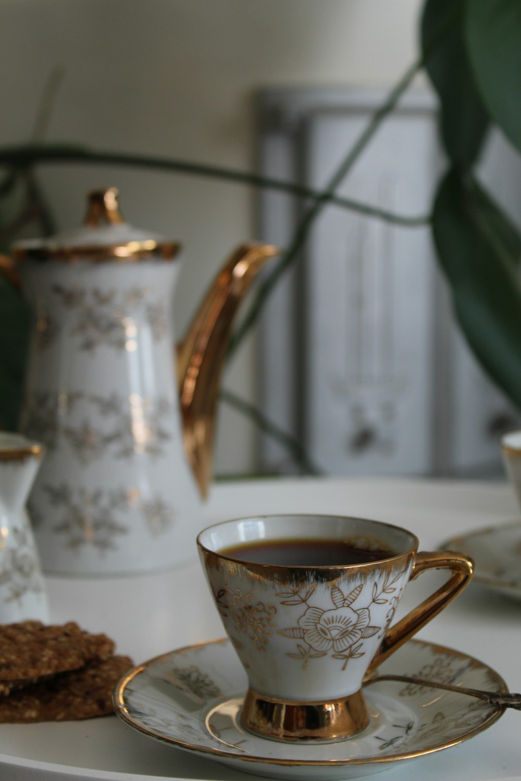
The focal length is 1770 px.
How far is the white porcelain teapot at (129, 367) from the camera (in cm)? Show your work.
Opposite edges: (144, 231), (49, 574)
Actual size ≈ 18.0 cm
Size in the image = √((144 − 49)² + (574 − 231)²) = 356 px
Distance from the camera = focal length × actual size / size in the image = 1770 × 18.0 / 356 = 89.5 cm
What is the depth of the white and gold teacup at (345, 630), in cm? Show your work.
Opposite edges: (202, 568), (473, 568)
Actual size ≈ 10.2 cm
Size in the image = 473 − 202 = 271 px
Distance from the camera = focal length × actual size / size in the image = 1770 × 10.2 / 271 = 66.6 cm
